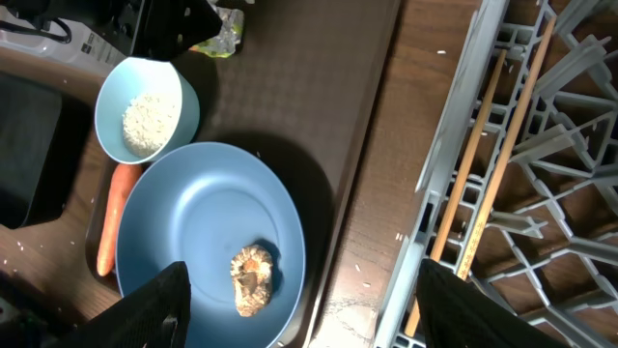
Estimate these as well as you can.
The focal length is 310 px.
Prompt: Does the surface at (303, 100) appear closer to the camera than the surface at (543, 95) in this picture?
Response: No

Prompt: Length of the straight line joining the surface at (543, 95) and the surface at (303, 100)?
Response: Close to 20.0 cm.

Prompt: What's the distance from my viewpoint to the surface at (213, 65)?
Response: It's 35.7 cm away.

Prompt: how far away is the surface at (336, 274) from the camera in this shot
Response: The camera is 29.3 cm from the surface at (336, 274).

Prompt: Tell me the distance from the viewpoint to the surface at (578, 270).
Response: Estimated at 23.4 cm.

